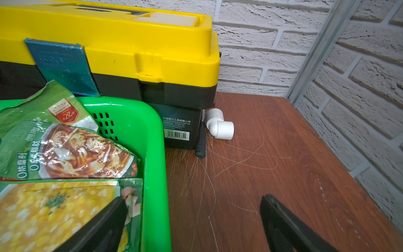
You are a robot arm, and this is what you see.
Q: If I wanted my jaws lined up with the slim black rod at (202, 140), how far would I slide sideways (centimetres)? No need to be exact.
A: right 1 cm
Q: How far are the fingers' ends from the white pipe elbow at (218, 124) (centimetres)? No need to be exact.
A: 19 cm
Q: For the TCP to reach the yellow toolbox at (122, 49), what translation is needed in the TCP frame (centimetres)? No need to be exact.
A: left 8 cm, up 9 cm and forward 10 cm
